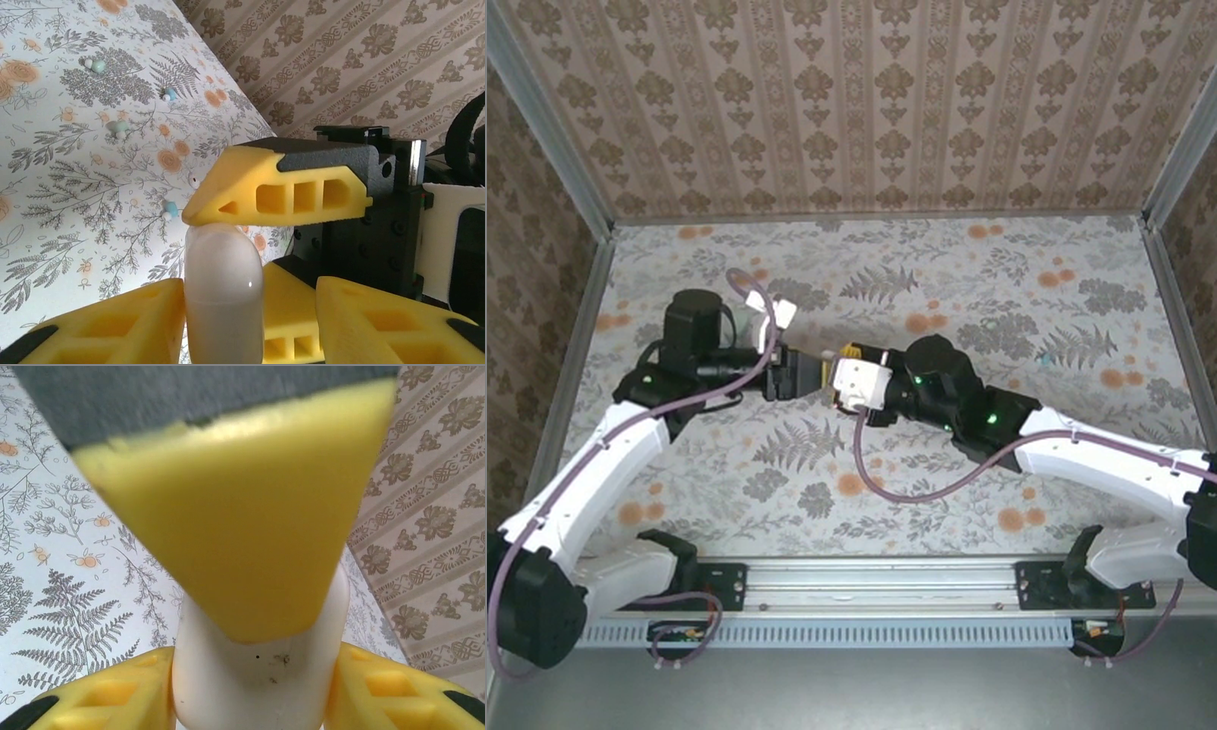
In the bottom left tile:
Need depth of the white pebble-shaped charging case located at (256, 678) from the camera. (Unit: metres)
Its depth is about 0.069 m.
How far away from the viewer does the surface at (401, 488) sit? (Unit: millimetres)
I'd say 606 mm.
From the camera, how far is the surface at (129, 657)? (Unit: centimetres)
The depth is 28.6 cm.
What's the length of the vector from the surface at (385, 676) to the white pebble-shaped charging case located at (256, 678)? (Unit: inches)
My estimate is 1.2 in.
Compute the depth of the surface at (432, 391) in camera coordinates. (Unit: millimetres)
Maybe 572 mm.
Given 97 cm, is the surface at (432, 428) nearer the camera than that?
yes
